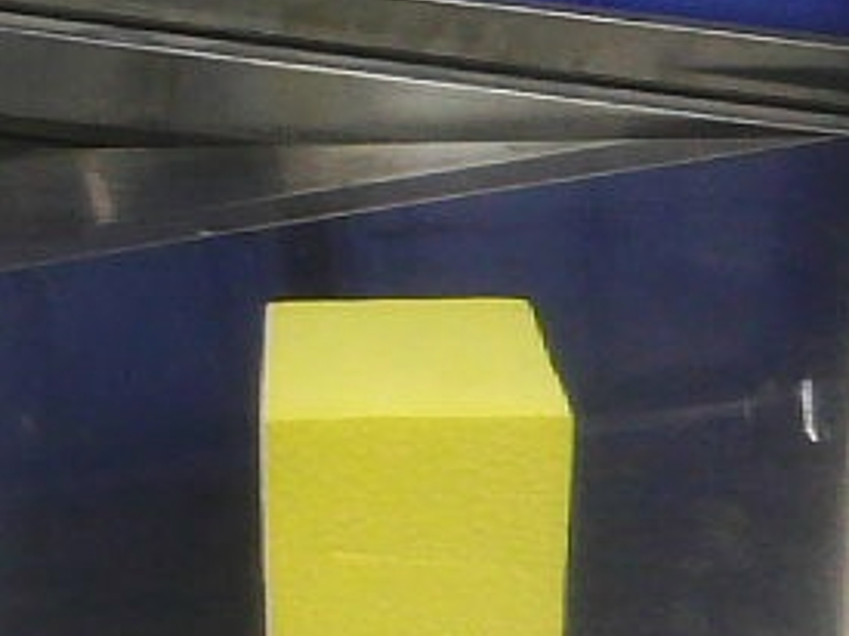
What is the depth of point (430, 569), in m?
0.30
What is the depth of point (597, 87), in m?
0.70
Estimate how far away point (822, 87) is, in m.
0.71
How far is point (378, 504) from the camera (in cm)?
29.3
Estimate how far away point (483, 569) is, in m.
0.30
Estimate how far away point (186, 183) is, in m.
0.69
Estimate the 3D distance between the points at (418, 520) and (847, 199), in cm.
54.9
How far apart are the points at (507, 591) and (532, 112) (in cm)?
44.4
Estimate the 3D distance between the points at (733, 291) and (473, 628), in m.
0.51
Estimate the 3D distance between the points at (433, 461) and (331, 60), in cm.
44.4
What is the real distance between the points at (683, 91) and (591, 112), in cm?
4.7
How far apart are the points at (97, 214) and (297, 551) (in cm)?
42.0
